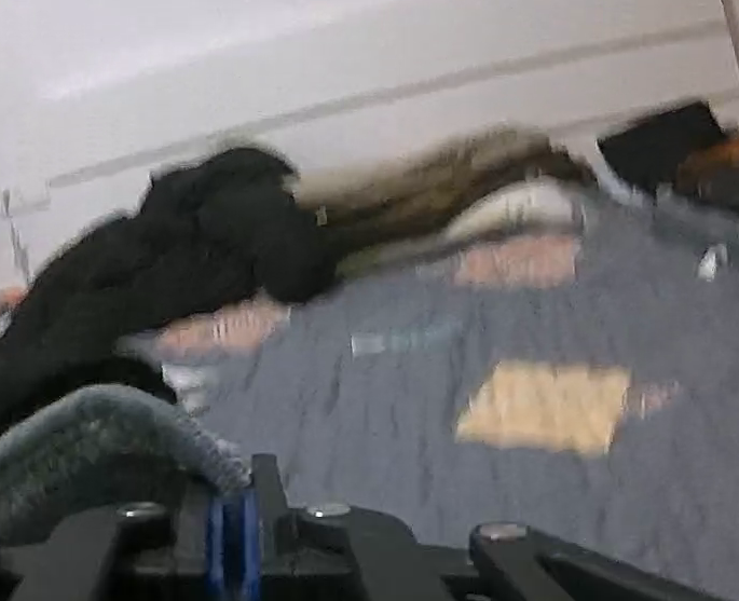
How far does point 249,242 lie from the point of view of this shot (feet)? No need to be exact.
~5 ft.
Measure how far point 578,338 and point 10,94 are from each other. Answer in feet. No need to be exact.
~5 ft.
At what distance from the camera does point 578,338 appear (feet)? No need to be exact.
~4 ft.
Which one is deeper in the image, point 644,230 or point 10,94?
Point 10,94.
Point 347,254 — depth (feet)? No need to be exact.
~5 ft.
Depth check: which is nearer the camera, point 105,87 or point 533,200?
Point 533,200.
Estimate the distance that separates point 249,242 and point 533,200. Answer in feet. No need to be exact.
~2 ft.
